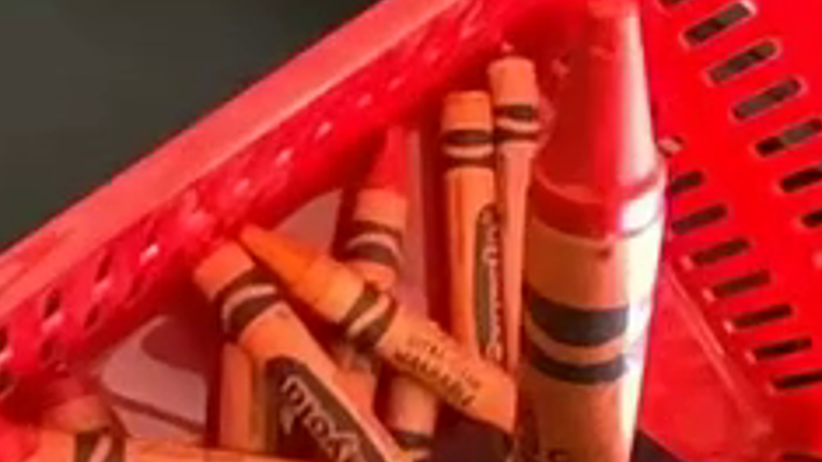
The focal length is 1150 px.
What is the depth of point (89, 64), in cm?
17.6
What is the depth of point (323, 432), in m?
0.15
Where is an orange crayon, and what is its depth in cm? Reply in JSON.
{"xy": [466, 113], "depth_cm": 17.9}
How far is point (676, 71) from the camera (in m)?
0.19
